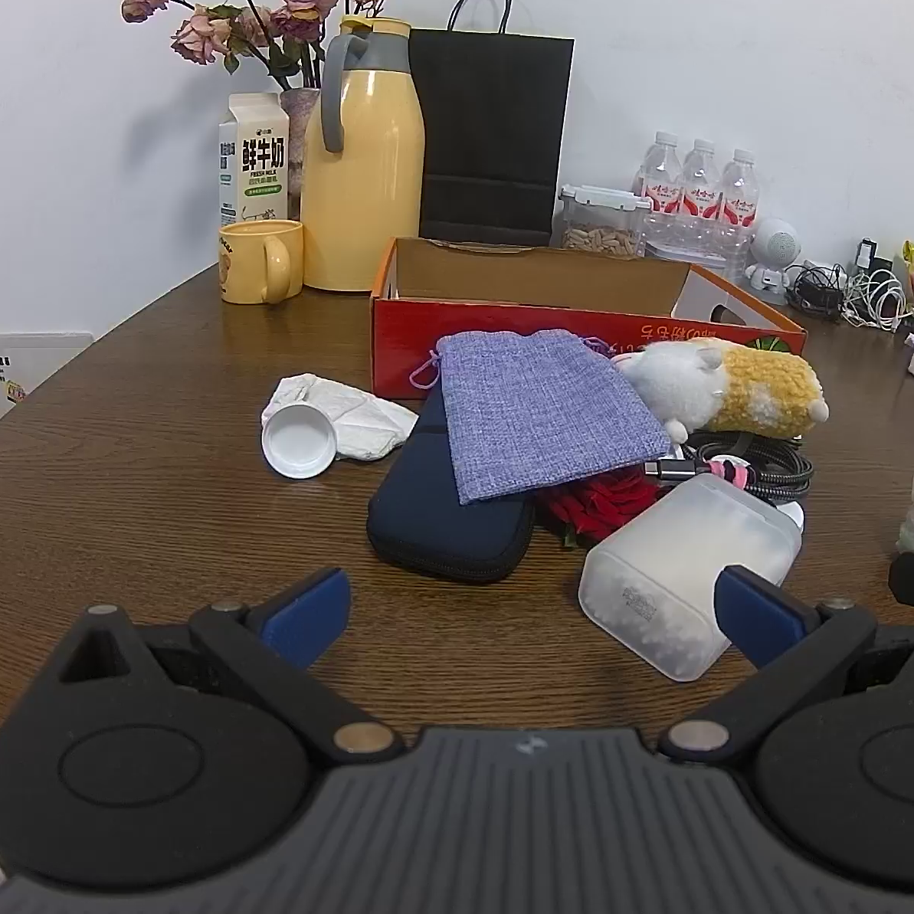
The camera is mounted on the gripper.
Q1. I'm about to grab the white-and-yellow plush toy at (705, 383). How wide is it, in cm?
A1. 5.6 cm.

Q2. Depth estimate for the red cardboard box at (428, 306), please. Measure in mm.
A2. 348 mm.

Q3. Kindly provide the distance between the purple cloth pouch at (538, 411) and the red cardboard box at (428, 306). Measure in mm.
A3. 112 mm.

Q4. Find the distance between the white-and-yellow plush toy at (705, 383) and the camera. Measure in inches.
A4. 11.6 in.

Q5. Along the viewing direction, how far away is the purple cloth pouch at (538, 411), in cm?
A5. 29.1 cm.

